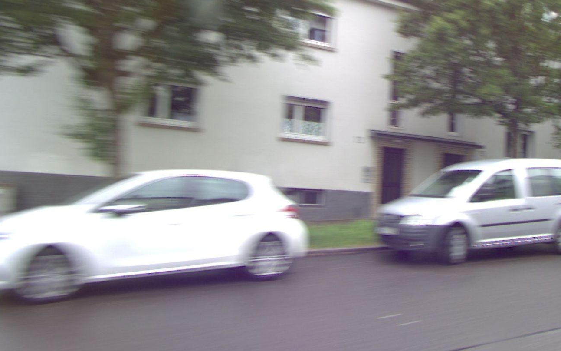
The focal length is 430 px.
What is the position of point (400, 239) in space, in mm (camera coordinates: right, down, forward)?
(2081, 1065, 7248)

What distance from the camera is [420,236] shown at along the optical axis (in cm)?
687

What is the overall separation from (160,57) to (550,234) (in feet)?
26.3

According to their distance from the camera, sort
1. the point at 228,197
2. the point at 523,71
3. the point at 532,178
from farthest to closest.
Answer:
the point at 523,71
the point at 532,178
the point at 228,197

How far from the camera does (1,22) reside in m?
7.52

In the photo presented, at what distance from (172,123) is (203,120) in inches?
31.7

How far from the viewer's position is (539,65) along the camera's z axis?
13.2 metres

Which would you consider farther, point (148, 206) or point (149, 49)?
point (149, 49)

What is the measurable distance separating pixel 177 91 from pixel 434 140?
9.15m

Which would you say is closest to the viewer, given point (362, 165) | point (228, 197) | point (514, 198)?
point (228, 197)

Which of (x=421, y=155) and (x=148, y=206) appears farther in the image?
(x=421, y=155)

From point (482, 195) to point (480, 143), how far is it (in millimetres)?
7973

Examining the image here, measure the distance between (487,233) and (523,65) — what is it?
7.42 m

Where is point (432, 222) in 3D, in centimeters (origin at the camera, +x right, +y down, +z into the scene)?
(252, 75, 686)

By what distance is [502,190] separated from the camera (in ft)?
25.2

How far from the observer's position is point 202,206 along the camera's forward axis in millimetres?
5686

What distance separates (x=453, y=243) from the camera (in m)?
6.91

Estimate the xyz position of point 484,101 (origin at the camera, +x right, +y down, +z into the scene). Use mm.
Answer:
(5284, -1834, 10496)

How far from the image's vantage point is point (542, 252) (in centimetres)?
745

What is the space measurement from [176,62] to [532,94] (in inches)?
342

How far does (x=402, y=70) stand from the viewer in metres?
10.7

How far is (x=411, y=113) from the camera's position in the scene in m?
13.8
